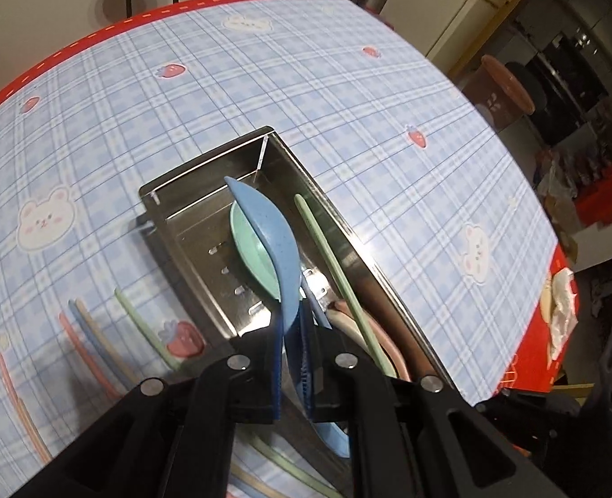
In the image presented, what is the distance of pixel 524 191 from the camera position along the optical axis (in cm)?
32.6

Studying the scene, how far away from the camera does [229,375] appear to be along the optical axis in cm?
6.9

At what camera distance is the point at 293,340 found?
108mm

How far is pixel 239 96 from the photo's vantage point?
0.223 meters

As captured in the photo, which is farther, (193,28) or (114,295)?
(193,28)

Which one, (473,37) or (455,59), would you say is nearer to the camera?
(473,37)

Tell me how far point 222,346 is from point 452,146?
32.5cm

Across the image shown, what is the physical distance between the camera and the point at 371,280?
6.56 inches

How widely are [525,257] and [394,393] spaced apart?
0.345m

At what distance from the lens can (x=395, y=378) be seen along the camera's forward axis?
7.4 centimetres

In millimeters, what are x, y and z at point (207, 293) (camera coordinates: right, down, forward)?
(-50, 23, 133)

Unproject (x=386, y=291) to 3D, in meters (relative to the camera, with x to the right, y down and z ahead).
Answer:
(0.049, 0.026, 0.163)

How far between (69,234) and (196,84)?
17.6 cm

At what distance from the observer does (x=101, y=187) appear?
165mm

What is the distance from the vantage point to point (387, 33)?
0.354 metres

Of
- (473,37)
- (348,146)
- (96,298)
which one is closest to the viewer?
(96,298)

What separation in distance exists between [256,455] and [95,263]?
17.2 cm
